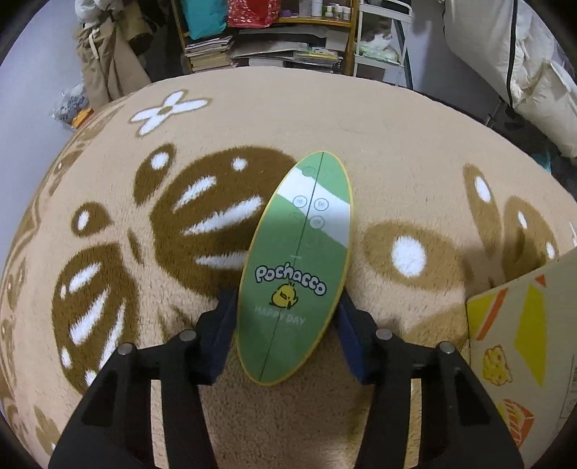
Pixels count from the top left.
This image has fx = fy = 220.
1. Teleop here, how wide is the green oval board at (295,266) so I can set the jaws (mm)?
Maybe 50 millimeters.
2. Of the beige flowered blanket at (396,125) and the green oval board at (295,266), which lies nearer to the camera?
The green oval board, I think.
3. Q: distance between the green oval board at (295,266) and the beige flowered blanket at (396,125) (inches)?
I'd say 7.3 inches.
